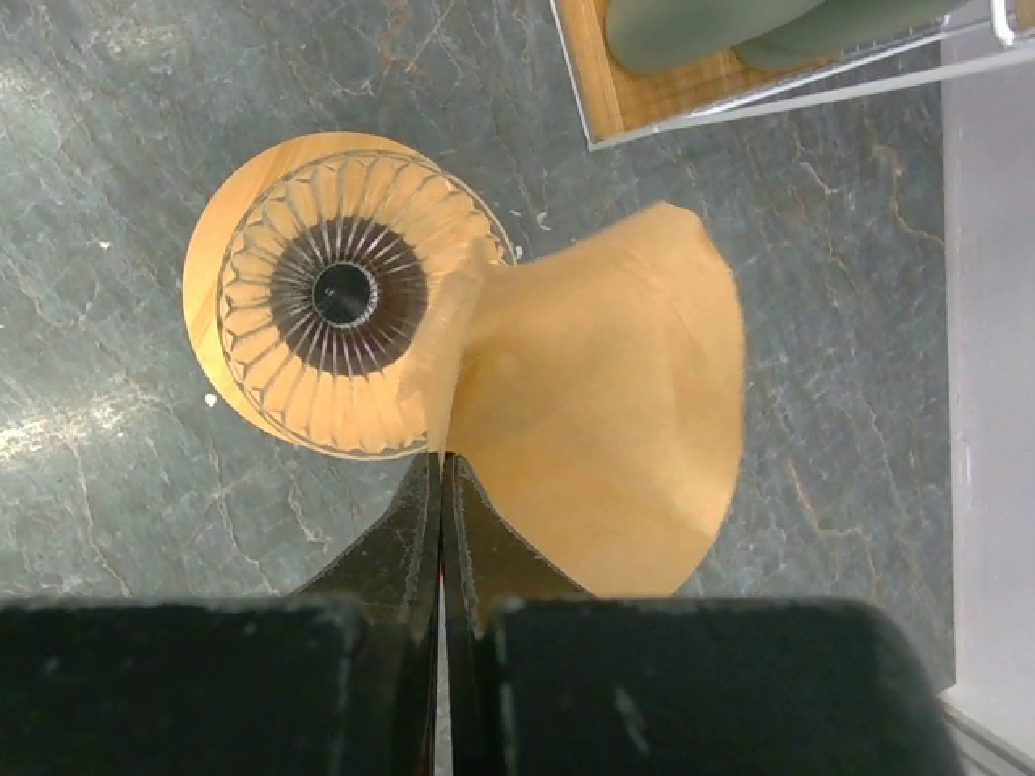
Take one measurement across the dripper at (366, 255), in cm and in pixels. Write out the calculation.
Physical size ≈ 11.7 cm
Edges: (286, 437), (411, 153)
Size in the image = √((411 − 286)² + (437 − 153)²) = 310 px
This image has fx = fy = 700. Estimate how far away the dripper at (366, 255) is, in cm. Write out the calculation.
Depth = focal length × physical size ÷ size in the image = 700 × 11.7 ÷ 310 = 26.4 cm
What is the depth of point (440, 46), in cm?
39.4
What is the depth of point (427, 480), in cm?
12.5
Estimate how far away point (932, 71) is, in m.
0.491
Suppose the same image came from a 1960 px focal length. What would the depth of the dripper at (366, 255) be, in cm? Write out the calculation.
Depth = focal length × physical size ÷ size in the image = 1960 × 11.7 ÷ 310 = 74.0 cm
